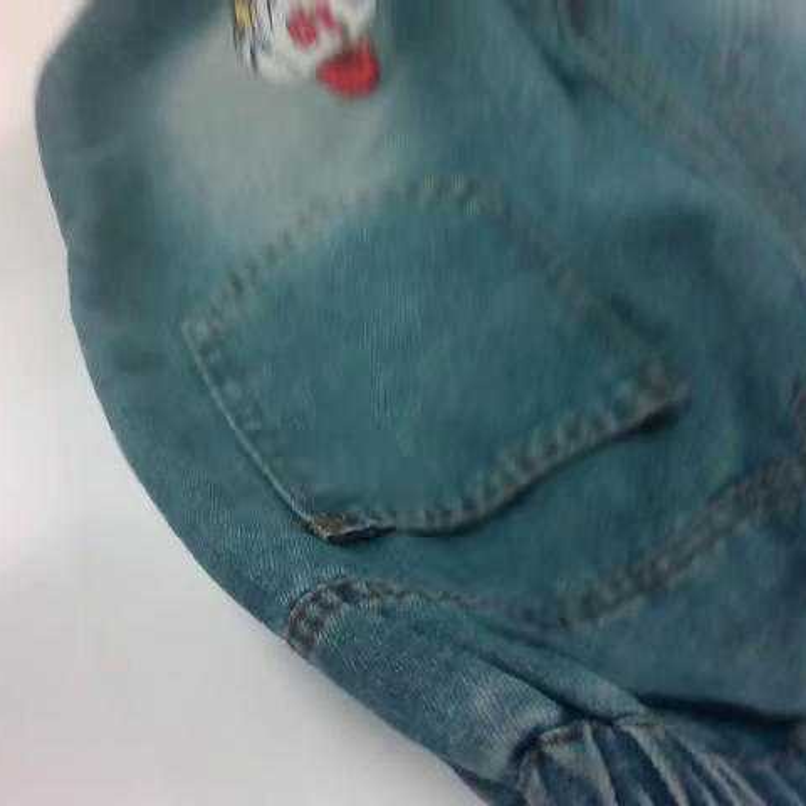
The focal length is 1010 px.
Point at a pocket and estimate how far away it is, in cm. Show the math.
Pixel: (405, 361)
Edges: (249, 453), (559, 265)
Span in the image = √((559 - 249)² + (453 - 265)²) = 363 px
Physical span ≈ 11.3 cm
Distance = focal length · physical span / span in the image = 1010 · 11.3 / 363 = 31.4 cm
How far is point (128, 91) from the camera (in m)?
0.416
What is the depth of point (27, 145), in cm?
41.8
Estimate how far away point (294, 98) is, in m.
0.390
